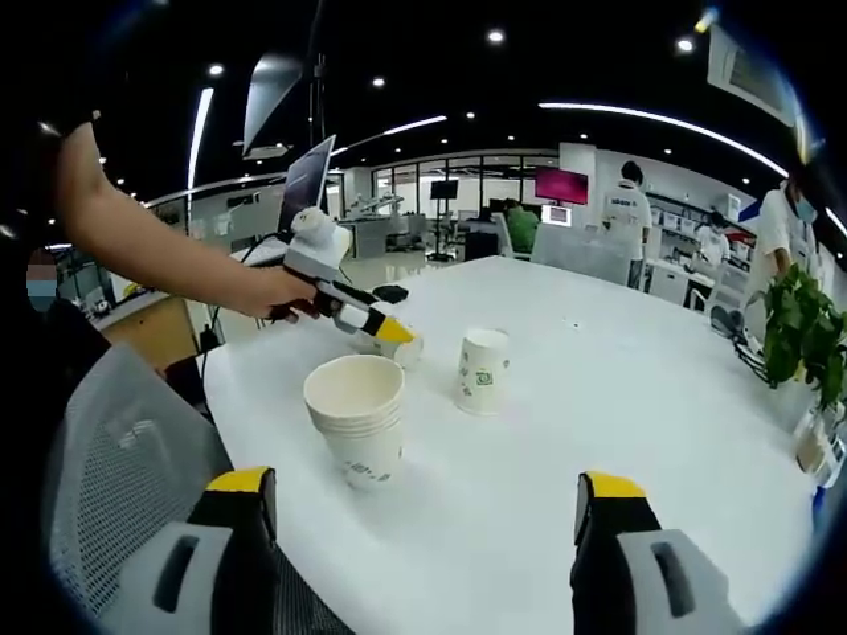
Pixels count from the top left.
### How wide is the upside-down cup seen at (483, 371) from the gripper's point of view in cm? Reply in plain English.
I'd estimate 5 centimetres.

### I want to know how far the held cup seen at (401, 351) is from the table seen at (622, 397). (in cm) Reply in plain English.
roughly 32 centimetres

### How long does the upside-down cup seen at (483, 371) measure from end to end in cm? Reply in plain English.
It's about 10 centimetres long.

